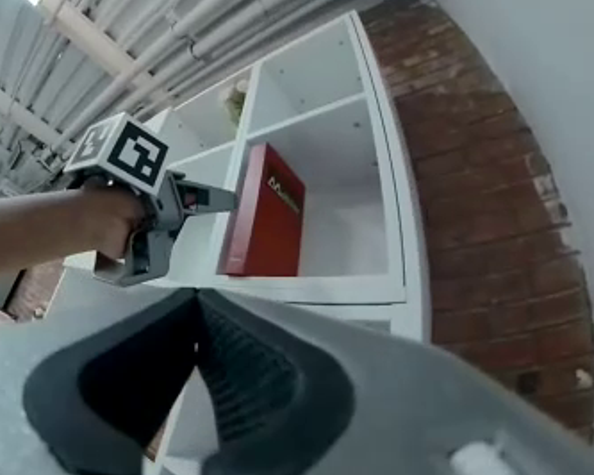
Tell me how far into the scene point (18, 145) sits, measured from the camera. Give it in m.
That's 2.396 m.
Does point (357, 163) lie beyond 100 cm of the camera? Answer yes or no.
no
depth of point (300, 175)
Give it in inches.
Maybe 25.9 in.
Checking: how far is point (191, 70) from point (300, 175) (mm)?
Around 1256 mm, point to point.
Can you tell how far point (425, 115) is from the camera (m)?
Roughly 0.735 m from the viewpoint.
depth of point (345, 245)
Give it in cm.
Roughly 62.7 cm.
